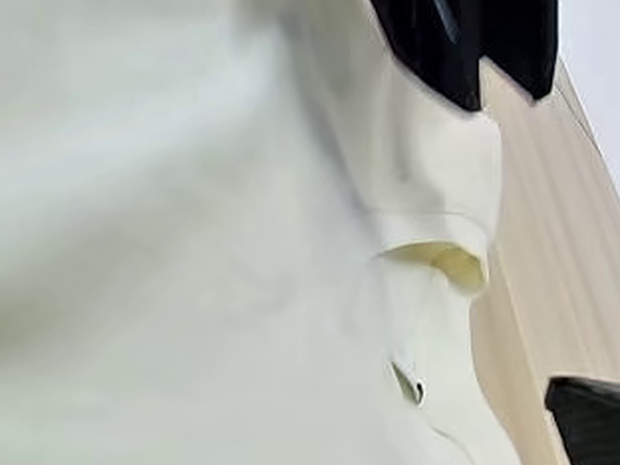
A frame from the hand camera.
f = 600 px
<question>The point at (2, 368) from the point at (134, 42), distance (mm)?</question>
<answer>around 85 millimetres</answer>
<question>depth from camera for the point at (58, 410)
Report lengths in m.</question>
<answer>around 0.091 metres</answer>
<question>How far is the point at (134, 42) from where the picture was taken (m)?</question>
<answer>around 0.142 metres</answer>
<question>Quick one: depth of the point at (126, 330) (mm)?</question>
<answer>around 108 millimetres</answer>
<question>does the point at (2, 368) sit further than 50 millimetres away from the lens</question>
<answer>yes</answer>
